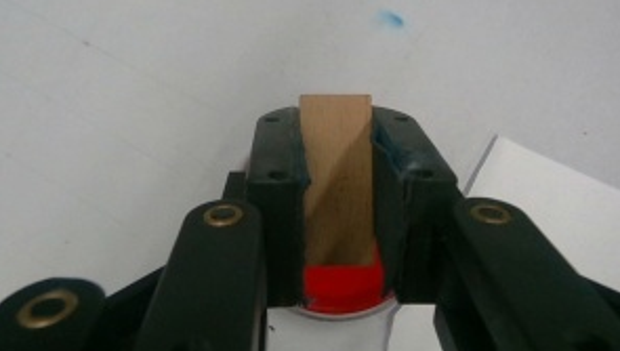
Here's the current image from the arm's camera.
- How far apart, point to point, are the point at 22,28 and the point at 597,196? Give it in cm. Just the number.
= 26.0
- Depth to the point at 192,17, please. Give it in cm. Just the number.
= 20.5
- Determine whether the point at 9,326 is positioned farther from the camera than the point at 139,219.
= no
